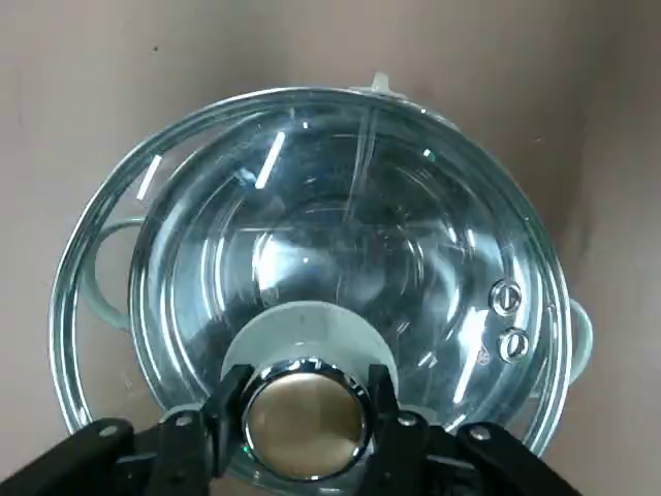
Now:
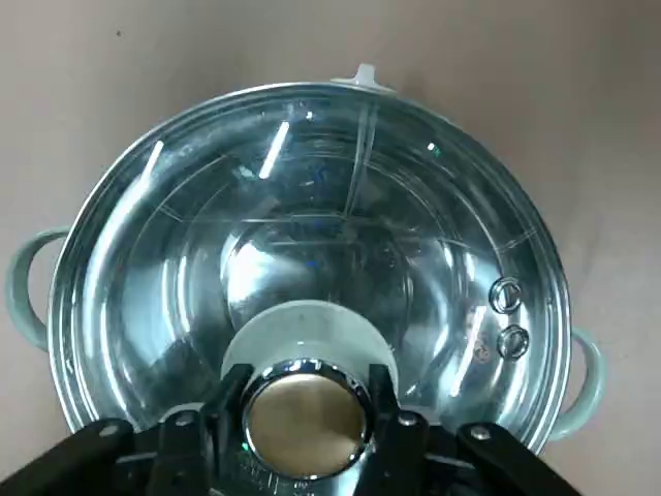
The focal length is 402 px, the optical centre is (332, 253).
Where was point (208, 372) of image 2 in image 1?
hidden
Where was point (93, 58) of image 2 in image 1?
[132, 71]
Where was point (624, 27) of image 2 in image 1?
[614, 27]
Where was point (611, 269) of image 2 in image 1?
[608, 250]
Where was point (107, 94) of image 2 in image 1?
[146, 103]
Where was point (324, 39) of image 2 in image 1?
[340, 47]
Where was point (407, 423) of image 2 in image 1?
on the gripper
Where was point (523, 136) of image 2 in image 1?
[523, 130]
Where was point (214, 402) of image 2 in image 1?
on the gripper
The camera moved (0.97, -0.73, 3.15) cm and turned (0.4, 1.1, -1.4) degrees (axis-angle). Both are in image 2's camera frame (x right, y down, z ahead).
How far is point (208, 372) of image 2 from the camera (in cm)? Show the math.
Same point in image 1: hidden, so can't triangulate
Estimated depth ≈ 23.4 cm
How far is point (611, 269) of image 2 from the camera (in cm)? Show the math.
Same point in image 1: (608, 250)
Lens distortion: small
Corrected for the turn = (608, 250) rotated by (-0.4, -1.1, 1.4) degrees = (597, 259)
Shift in x = 597 − 611 = -14 px
Pixels from centre = 597 − 332 = 265 px
Depth = (focal length × move right − pixels from centre × move ahead) ÷ shift = (402 × 0.97 − 265 × 3.15) ÷ (-14) = (389.94 − 834.75) ÷ (-14) = -444.81 ÷ (-14) = 31.8 cm
